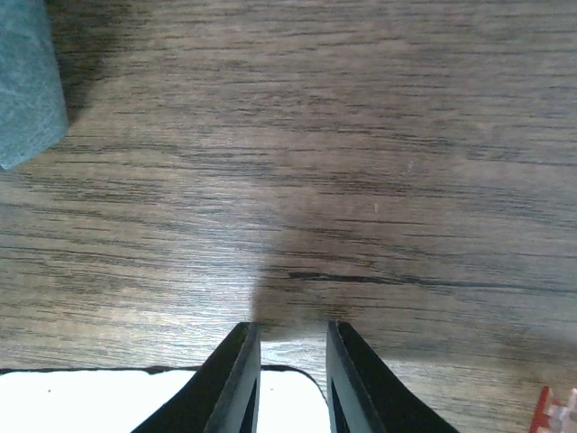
What is the vertical displacement of the light blue cloth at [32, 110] from the gripper axis in the gripper's frame?
[A] 62 millimeters down
[B] 62 millimeters up
B
Do we move right or left to line up with the light blue cloth?
[A] right
[B] left
B
